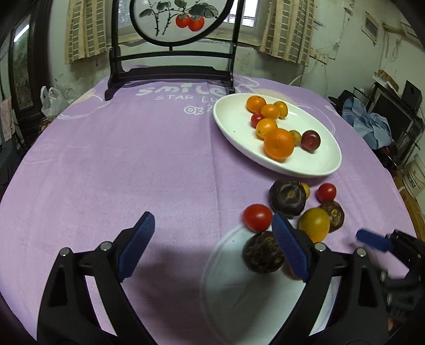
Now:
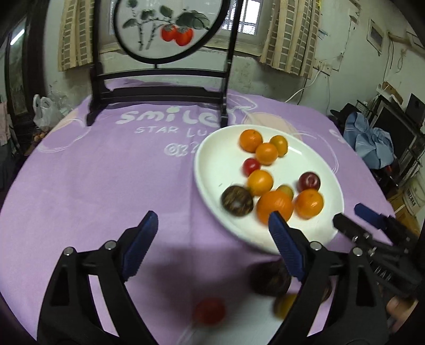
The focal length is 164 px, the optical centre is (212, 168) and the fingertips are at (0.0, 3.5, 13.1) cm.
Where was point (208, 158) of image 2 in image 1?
[222, 113]
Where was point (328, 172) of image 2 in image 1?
[326, 132]
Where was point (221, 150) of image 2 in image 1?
[232, 109]
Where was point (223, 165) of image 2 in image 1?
[235, 120]
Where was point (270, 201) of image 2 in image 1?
[274, 134]
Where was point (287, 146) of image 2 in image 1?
[287, 110]
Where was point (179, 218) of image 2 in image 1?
[202, 152]
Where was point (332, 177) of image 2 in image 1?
[330, 136]
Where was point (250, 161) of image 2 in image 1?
[257, 115]
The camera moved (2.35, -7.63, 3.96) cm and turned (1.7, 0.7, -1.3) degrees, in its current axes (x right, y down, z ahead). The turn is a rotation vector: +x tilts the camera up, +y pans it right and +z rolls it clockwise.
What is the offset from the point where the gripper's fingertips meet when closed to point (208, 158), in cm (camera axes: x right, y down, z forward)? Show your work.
Match in image 1: (222, 113)
Lens distortion: too large to triangulate
Depth ≈ 24.7 cm
Right of the camera = (x − centre x) × depth / focal length = (208 − 212) × 24.7 / 164 = -0.6 cm
Down from the camera = (y − centre y) × depth / focal length = (158 − 168) × 24.7 / 164 = -1.5 cm
From the fingertips = (right, down, depth) − fingertips = (-0.6, -1.5, 24.7) − (0.0, 3.5, 13.1) = (-0.6, -5.0, 11.6) cm
Would the fingertips close on that exact spot? no
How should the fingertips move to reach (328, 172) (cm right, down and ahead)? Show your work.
Match in image 1: (326, 132)
Lens distortion: too large to triangulate
Depth ≈ 25.5 cm
Right of the camera ≈ 22.2 cm
Down from the camera ≈ 0.8 cm
From the fingertips = (right, down, depth) − fingertips = (22.2, 0.8, 25.5) − (0.0, 3.5, 13.1) = (22.2, -2.7, 12.4) cm
Would the fingertips close on that exact spot? no
